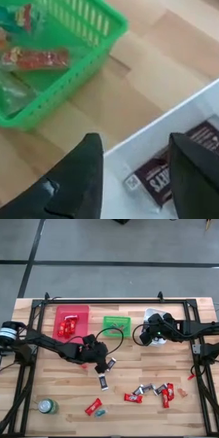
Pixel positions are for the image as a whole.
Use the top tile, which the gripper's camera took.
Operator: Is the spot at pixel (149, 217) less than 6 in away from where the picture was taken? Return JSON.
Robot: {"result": false}
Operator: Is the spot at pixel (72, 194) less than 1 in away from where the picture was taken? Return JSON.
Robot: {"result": false}
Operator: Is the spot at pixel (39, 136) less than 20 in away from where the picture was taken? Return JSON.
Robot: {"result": true}
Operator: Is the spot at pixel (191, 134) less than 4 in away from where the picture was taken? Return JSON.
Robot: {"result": false}
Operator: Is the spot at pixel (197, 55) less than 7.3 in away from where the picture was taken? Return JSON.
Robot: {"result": false}
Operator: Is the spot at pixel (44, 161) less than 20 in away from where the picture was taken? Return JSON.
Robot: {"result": true}
